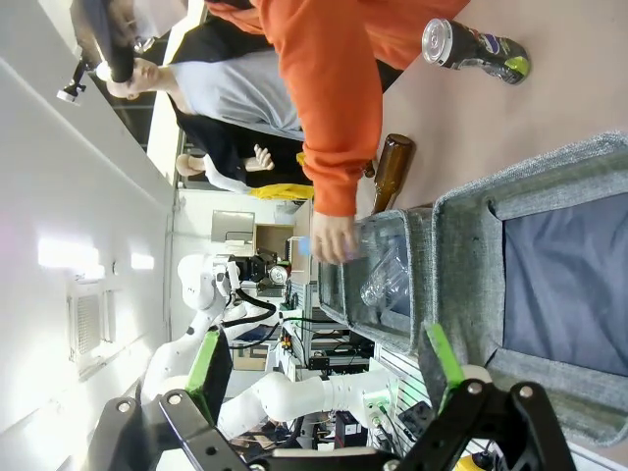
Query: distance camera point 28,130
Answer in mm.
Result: about 1687 millimetres
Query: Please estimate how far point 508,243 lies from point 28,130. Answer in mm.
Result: about 2566 millimetres
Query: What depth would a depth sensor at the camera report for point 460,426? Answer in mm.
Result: about 78 millimetres
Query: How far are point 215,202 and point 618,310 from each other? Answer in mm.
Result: about 6047 millimetres
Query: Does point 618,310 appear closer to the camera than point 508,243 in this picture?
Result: yes
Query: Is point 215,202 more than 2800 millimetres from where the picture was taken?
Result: yes
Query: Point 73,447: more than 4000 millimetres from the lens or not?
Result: no
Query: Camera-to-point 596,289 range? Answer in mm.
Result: about 258 millimetres
